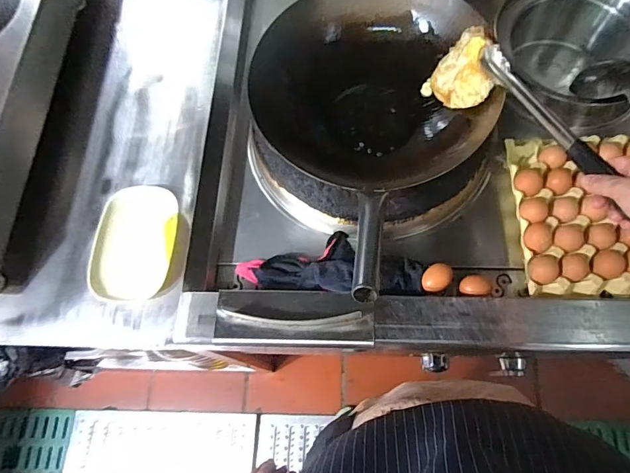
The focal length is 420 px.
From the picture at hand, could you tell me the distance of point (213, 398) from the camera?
54.20 inches

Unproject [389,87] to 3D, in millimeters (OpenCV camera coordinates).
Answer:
(135, -261, 751)

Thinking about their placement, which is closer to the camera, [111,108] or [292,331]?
[292,331]

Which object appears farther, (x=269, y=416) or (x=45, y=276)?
(x=269, y=416)

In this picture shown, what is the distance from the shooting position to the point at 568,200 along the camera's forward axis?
2.141ft

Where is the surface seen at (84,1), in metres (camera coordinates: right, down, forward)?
(-0.522, -0.537, 1.065)

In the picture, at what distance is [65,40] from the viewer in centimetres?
98.4

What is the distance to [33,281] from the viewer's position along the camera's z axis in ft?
2.784

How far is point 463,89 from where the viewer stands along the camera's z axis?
65.6 centimetres

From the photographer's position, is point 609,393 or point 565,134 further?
point 609,393

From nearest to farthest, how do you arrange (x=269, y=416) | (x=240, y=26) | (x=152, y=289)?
(x=152, y=289), (x=240, y=26), (x=269, y=416)

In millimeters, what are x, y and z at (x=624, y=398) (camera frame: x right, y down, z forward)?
(1050, 550, 1305)

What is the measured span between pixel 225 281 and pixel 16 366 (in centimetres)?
67.5

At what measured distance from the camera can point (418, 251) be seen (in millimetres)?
715

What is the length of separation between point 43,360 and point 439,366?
94.0 centimetres

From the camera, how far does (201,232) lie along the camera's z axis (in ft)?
2.317

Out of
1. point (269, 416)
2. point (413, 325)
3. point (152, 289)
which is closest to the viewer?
point (413, 325)

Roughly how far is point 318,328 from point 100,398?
1.119m

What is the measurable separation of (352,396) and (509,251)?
0.792 meters

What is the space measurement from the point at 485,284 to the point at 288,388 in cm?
89.7

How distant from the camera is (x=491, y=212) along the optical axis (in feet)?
2.762

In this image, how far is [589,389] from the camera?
139.4 cm

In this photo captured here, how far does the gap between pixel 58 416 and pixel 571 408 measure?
1760 mm
